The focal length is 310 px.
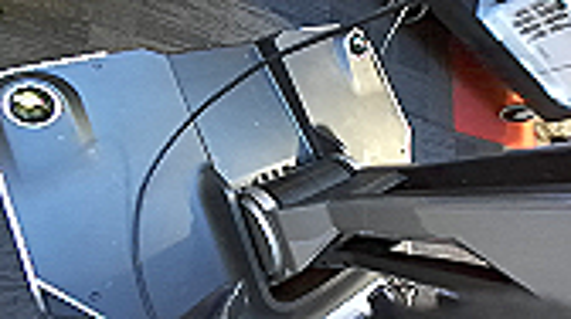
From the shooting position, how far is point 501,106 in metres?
1.362

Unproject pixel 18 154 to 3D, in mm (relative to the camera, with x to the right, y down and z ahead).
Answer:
(-292, -15, 337)

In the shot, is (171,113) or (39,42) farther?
(39,42)

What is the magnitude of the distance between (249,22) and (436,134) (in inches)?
30.42

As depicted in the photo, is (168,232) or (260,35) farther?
(260,35)

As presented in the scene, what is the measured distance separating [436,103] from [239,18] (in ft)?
2.588

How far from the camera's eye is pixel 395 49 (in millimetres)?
1083

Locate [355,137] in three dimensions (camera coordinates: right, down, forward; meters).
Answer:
(0.139, -0.058, 0.574)

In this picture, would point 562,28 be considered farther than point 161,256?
Yes

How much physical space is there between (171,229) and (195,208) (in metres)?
0.039

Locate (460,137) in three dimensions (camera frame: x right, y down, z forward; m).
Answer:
(0.702, -0.120, 1.191)

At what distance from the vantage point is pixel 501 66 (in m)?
1.068

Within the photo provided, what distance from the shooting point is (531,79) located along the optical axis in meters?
1.070

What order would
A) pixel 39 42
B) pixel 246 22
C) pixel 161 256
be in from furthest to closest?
pixel 246 22 > pixel 39 42 > pixel 161 256

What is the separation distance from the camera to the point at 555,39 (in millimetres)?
961

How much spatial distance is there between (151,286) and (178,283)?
3.2cm

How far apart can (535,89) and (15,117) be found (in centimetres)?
145.1

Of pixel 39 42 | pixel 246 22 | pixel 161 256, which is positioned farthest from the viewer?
pixel 246 22

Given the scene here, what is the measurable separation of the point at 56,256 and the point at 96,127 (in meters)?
0.156

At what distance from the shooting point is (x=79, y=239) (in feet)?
1.123

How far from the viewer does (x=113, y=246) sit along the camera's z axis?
0.356 m

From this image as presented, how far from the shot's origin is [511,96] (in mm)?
1388

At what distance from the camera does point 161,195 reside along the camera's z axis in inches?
15.50
